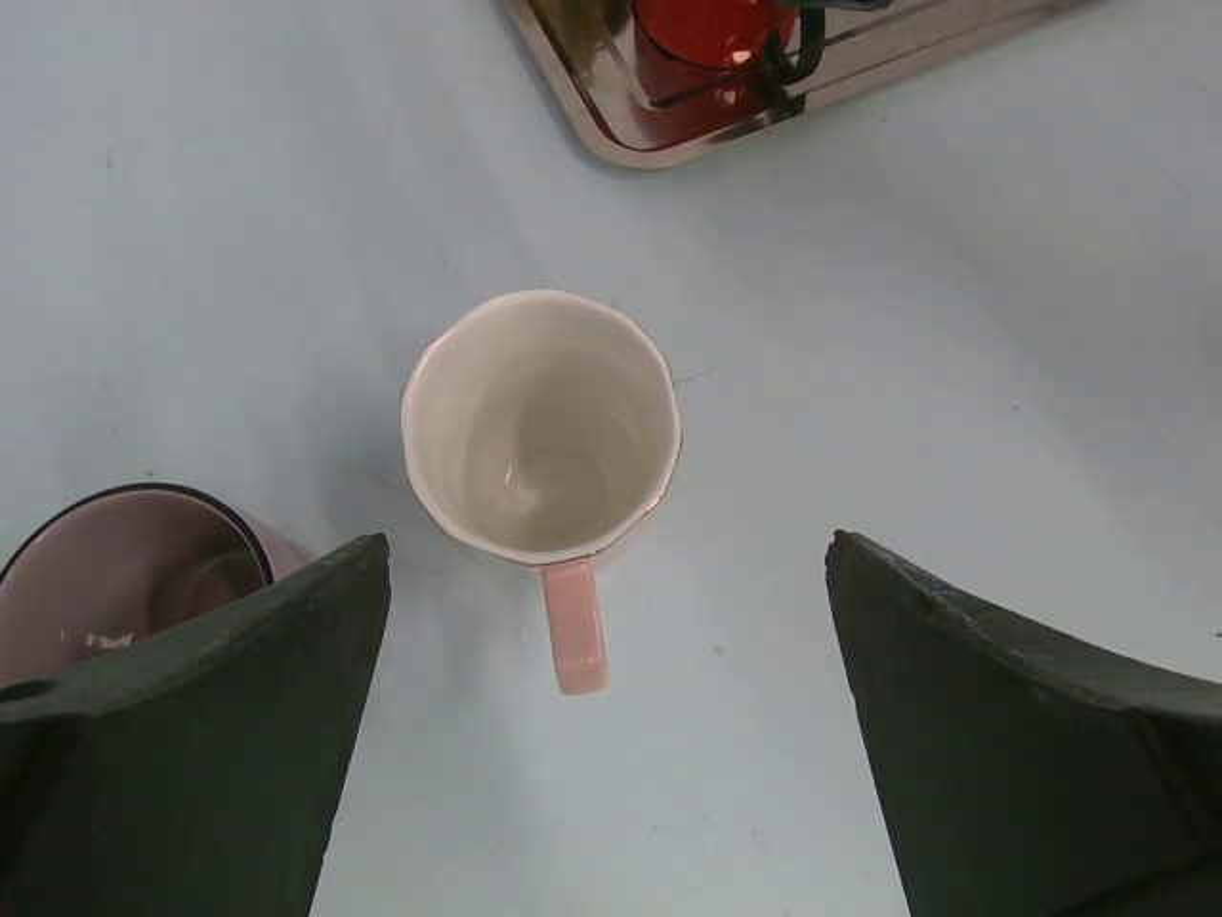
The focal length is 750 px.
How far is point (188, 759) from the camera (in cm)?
8.0
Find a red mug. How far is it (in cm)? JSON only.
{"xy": [707, 33], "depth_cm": 37.3}
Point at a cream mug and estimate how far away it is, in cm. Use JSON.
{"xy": [541, 409], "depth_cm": 29.1}
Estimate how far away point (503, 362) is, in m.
0.252
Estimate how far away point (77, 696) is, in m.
0.073
